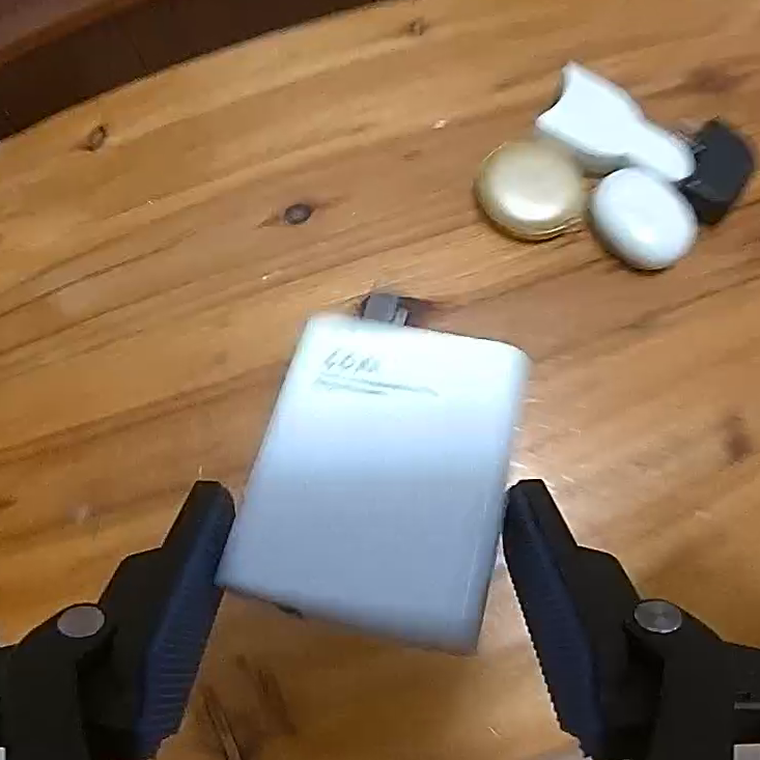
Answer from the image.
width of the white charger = 1.7 inches
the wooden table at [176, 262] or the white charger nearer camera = the white charger
